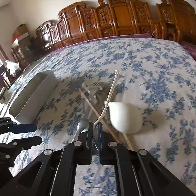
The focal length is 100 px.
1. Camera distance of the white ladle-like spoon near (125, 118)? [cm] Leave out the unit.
14.3
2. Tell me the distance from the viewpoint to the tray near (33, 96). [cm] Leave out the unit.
22.7
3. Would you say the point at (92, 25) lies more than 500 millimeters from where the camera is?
yes
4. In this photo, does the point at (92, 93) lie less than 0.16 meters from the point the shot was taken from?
no
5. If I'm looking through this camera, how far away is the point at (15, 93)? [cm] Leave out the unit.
44.2
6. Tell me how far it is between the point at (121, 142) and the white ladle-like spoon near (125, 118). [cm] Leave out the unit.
4.1
